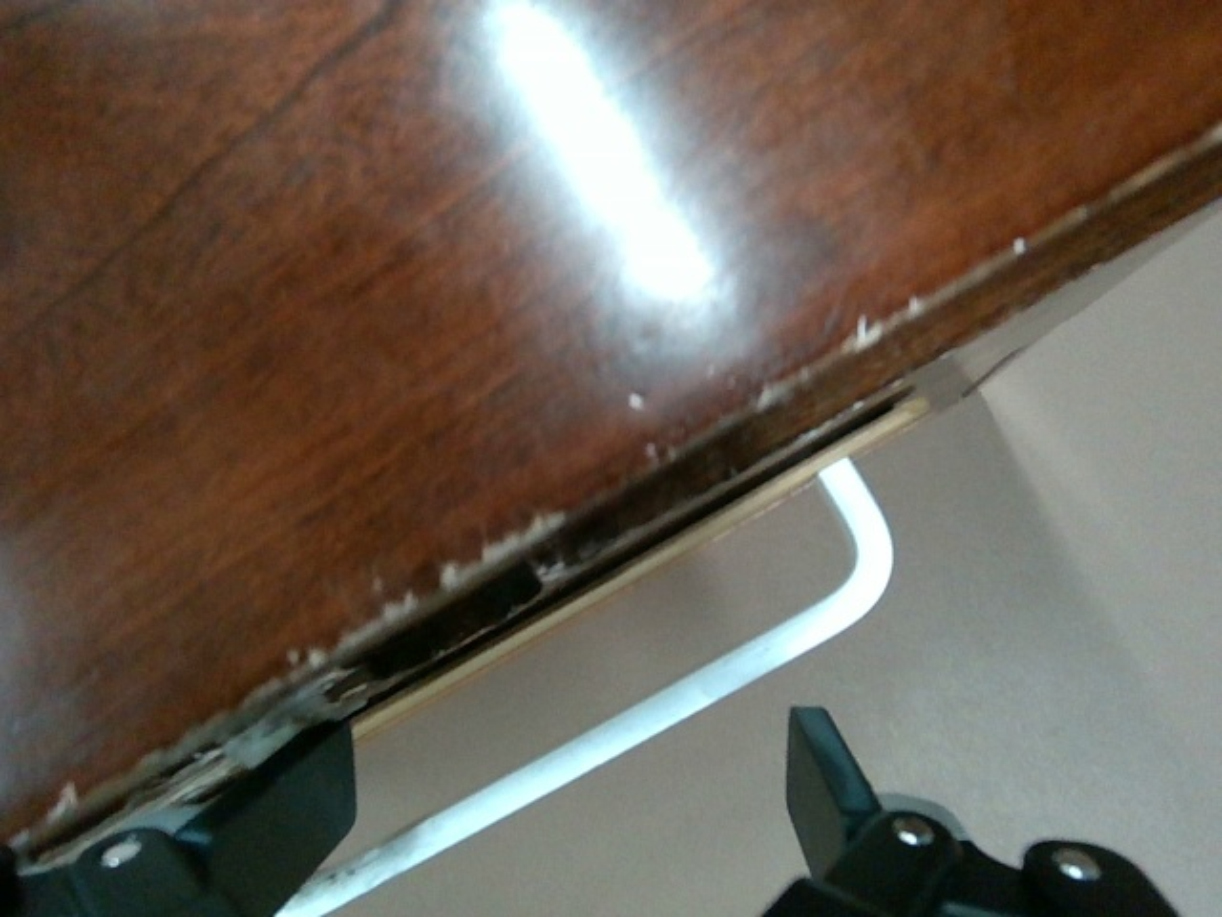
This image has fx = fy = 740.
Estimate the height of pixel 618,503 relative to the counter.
It's 0.0cm up.
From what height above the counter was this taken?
It's 10.4cm up.
